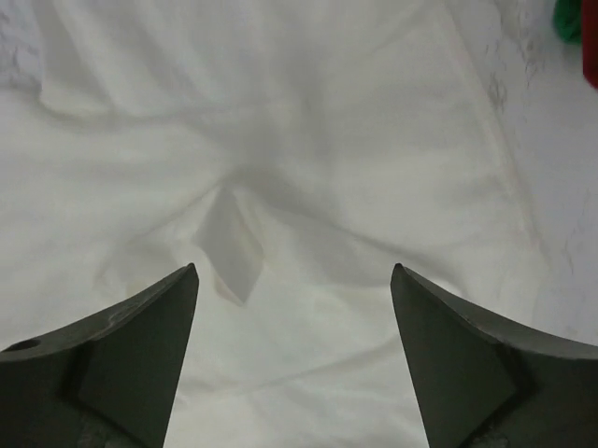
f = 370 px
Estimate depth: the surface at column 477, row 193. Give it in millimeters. about 247 millimeters
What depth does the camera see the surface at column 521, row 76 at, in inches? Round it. about 9 inches
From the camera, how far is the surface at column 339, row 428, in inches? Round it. about 11 inches
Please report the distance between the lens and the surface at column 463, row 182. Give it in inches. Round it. about 10 inches
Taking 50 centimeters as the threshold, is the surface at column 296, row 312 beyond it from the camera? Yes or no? no
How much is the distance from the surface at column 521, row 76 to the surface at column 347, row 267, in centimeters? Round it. about 17 centimeters
